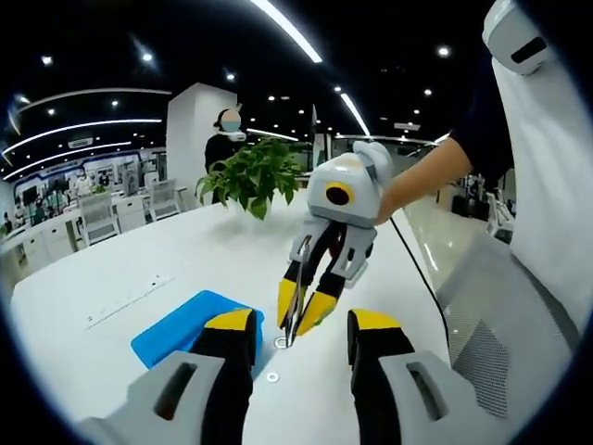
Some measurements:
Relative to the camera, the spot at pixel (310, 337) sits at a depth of 259 mm.
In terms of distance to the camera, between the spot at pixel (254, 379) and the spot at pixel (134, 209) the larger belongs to the spot at pixel (134, 209).
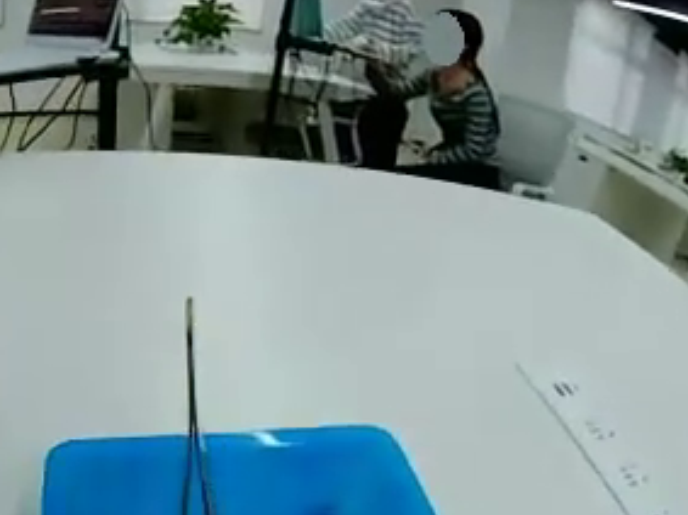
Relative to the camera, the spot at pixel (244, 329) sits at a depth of 310 mm.
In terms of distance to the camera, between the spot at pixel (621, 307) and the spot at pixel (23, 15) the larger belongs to the spot at pixel (23, 15).
